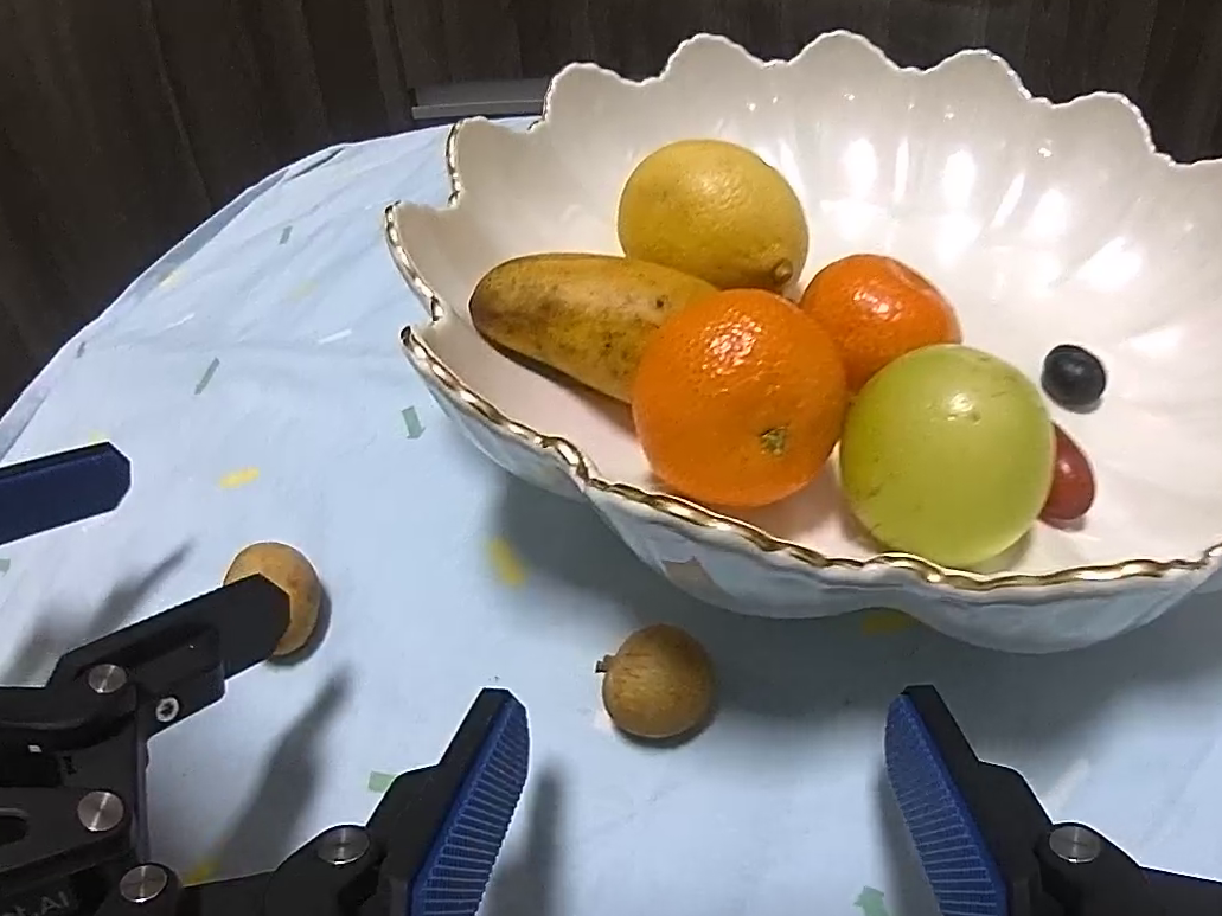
**Picture the camera frozen in place: which way must the bowl seen at (1053,224) move to reach the horizontal centre of the image?**
left

**Toward the bowl seen at (1053,224): does the smaller fruit seen at (658,684) go closer to the camera or farther from the camera?**
farther

**From the camera's view, does the red tomato seen at (1073,486) sit to the right or to the left of the smaller fruit seen at (658,684)?**
right

**To get to the bowl seen at (1053,224), must the lemon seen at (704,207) move right or left in the picture?**
right

**Estimate the width of the smaller fruit seen at (658,684): is it below 1 centimetre? Write 1 for yes and 0 for no.**
0

**If the red tomato seen at (1073,486) were slid to the lemon, which way would it move in the image, down or up?**
up

**Would a robot that picked up the bowl seen at (1053,224) and carried it to the red tomato seen at (1073,486) need to move it farther from the camera or closer to the camera?**
closer

